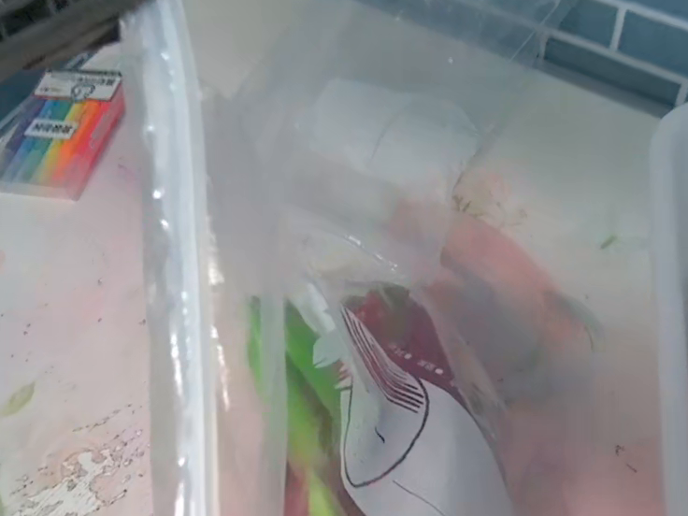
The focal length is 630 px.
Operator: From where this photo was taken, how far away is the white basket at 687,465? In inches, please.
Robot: Looks like 10.3 inches.
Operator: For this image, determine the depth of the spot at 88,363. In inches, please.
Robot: Estimated at 18.2 inches.
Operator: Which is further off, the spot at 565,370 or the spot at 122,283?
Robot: It would be the spot at 122,283.
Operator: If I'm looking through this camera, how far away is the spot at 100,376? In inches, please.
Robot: The depth is 17.9 inches.
